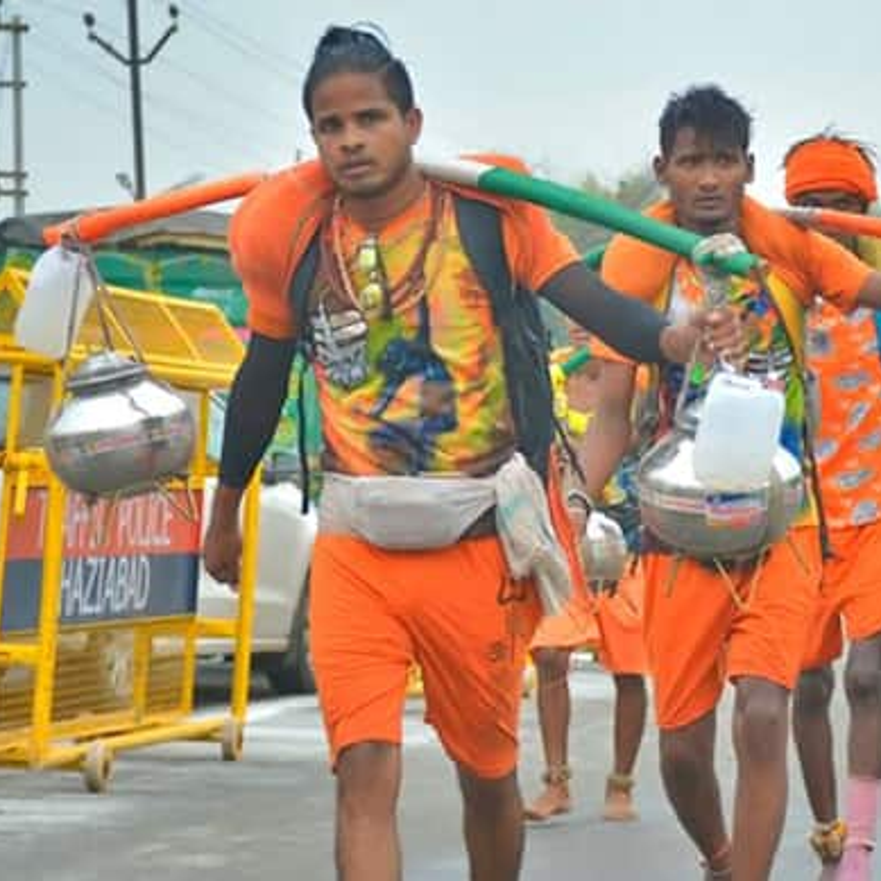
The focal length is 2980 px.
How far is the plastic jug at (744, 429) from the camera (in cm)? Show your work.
Opposite edges: (729, 367), (729, 491)
Real size ≈ 22.7 cm
Apparent size = 491 - 367 = 124 px
Distance from the camera = focal length * real size / apparent size = 2980 * 22.7 / 124 = 545.5 cm
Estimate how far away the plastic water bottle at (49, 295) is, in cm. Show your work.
Opposite edges: (74, 247), (32, 353)
Real size ≈ 26.3 cm
Apparent size = sqrt((74 - 32)^2 + (353 - 247)^2) = 114 px
Distance from the camera = focal length * real size / apparent size = 2980 * 26.3 / 114 = 687.5 cm
